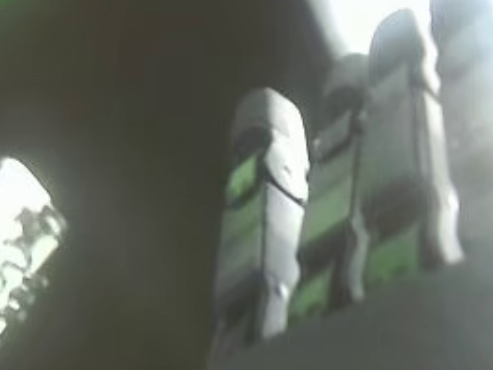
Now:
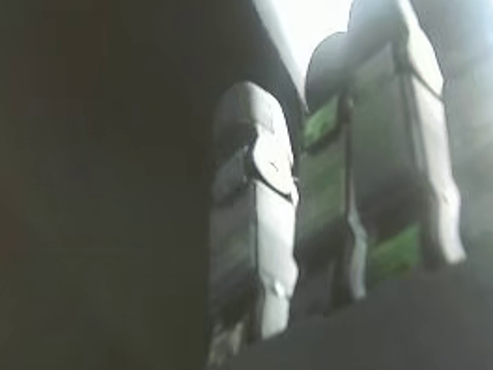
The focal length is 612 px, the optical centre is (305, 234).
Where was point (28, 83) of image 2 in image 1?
[96, 117]
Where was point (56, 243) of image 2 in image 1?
[129, 279]
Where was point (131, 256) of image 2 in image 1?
[203, 291]
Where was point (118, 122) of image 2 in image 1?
[186, 153]
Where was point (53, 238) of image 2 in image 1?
[125, 273]
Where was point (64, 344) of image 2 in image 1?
out of view
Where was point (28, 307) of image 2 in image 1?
[103, 343]
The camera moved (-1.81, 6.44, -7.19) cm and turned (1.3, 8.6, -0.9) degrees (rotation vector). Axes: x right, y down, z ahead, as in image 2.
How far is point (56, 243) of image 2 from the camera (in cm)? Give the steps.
Match in image 1: (129, 279)
Lens distortion: small
With the camera's turn undone = (129, 279) rotated by (-1.3, -8.6, 0.9) degrees = (23, 292)
Disparity in y = 292 - 243 = 49 px
Pixels from centre = 292 - 234 = 58 px
Depth = (focal length · move down - pixels from centre · move ahead) / disparity = (612 · 6.44 - 58 · (-7.19)) / 49 = (3941.28 - (-417.02)) / 49 = 4358.3 / 49 = 88.9 cm
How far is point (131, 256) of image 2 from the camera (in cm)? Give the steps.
Match in image 1: (203, 291)
Lens distortion: small
With the camera's turn undone = (203, 291) rotated by (-1.3, -8.6, 0.9) degrees = (104, 305)
Disparity in y = 305 - 256 = 49 px
Pixels from centre = 305 - 234 = 71 px
Depth = (focal length · move down - pixels from centre · move ahead) / disparity = (612 · 6.44 - 71 · (-7.19)) / 49 = (3941.28 - (-510.49)) / 49 = 4451.77 / 49 = 90.9 cm
